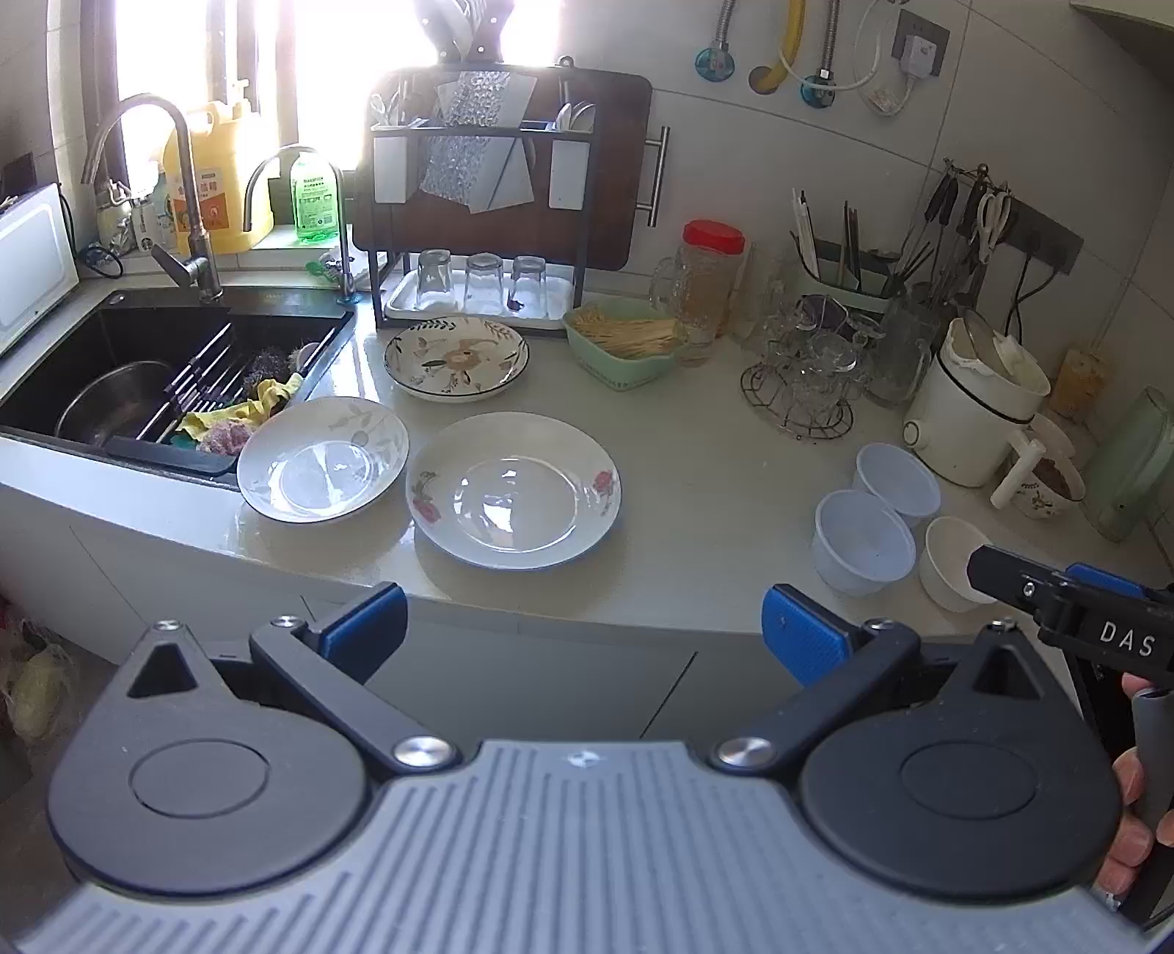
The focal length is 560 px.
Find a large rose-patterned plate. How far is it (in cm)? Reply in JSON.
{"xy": [514, 500], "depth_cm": 54.7}
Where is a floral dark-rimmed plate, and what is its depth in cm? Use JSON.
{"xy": [457, 358], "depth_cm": 71.2}
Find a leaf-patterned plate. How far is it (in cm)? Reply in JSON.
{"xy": [323, 459], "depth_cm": 56.1}
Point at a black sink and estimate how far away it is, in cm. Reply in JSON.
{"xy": [147, 368], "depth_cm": 84.0}
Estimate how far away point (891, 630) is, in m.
0.09
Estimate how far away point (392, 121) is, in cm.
56.5
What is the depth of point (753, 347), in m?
0.81
